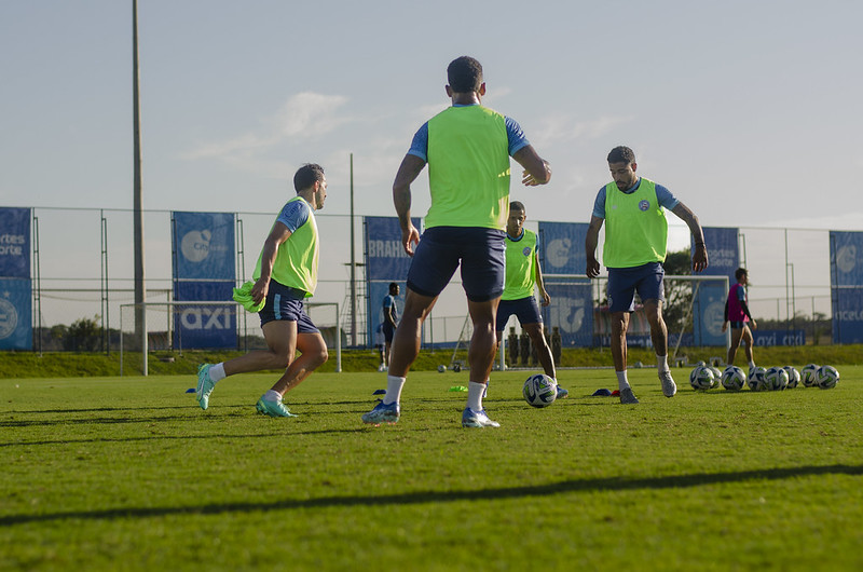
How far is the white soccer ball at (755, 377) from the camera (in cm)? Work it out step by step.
Endpoints: (756, 366), (756, 391)
Actual size ≈ 27.7 cm
Size in the image = 391 − 366 = 25 px
Focal length ≈ 860 px
Distance from the camera = focal length × actual size / size in the image = 860 × 27.7 / 25 = 952.9 cm
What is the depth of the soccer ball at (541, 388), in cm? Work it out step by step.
Endpoints: (522, 390), (557, 390)
Actual size ≈ 28.5 cm
Size in the image = 557 − 522 = 35 px
Distance from the camera = focal length × actual size / size in the image = 860 × 28.5 / 35 = 700.3 cm
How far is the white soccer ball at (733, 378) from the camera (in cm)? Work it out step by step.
Endpoints: (733, 365), (733, 391)
Actual size ≈ 28.4 cm
Size in the image = 391 − 365 = 26 px
Distance from the camera = focal length × actual size / size in the image = 860 × 28.4 / 26 = 939.4 cm
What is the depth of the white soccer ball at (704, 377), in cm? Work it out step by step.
Endpoints: (689, 378), (715, 378)
Actual size ≈ 29.6 cm
Size in the image = 715 − 689 = 26 px
Distance from the camera = focal length × actual size / size in the image = 860 × 29.6 / 26 = 979.1 cm
